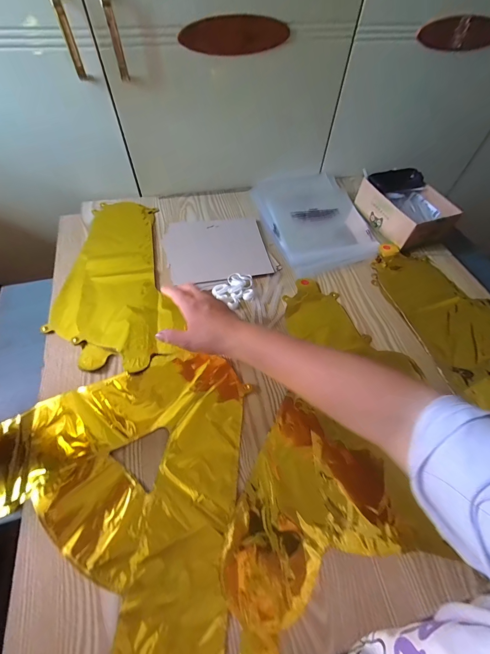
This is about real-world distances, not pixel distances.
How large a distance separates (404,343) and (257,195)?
0.469 meters

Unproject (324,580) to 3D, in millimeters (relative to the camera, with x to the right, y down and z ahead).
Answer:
(87, 277, 311)

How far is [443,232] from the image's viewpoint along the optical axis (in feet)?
2.093

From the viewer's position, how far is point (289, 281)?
553 mm

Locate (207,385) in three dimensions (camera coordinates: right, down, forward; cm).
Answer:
(-5.7, 8.8, 42.4)

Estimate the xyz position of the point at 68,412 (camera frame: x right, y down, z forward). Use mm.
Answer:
(-246, 119, 395)

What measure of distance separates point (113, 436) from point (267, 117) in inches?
28.03

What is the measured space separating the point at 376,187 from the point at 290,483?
618 millimetres

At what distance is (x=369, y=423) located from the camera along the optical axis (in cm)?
27.9

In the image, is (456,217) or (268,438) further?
(456,217)

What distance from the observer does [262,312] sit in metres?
0.504

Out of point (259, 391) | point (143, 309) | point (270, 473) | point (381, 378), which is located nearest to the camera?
point (381, 378)

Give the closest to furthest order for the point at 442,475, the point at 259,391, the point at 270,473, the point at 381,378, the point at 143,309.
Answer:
1. the point at 442,475
2. the point at 381,378
3. the point at 270,473
4. the point at 259,391
5. the point at 143,309

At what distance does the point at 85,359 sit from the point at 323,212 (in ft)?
1.921

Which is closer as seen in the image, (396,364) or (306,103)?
(396,364)

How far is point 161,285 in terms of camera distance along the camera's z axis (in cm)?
52.9

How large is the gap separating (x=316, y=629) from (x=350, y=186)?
2.886ft

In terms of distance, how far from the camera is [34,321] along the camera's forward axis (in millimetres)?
478

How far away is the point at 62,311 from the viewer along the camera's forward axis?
18.98 inches

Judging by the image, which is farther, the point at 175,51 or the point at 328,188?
the point at 328,188

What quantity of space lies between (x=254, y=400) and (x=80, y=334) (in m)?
0.295

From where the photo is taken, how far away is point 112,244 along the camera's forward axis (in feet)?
1.889

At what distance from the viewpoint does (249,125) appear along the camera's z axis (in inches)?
25.47
